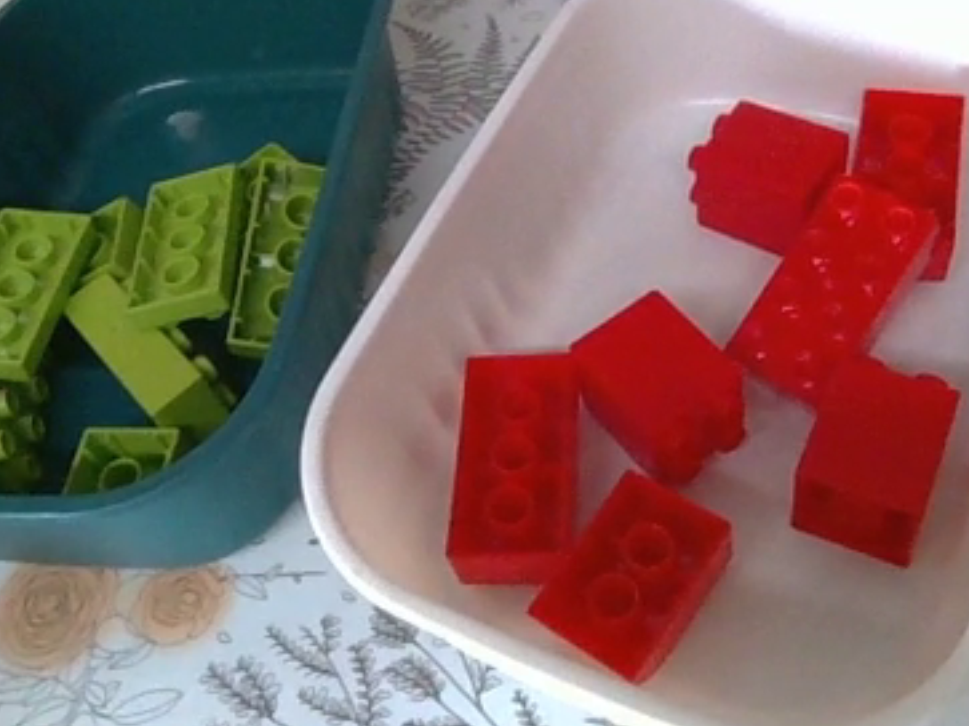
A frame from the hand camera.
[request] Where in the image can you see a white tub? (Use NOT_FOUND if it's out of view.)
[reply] column 436, row 340
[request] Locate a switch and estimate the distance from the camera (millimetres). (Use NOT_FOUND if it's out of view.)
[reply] NOT_FOUND
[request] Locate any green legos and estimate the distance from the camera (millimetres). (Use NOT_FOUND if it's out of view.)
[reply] column 116, row 297, 340 mm
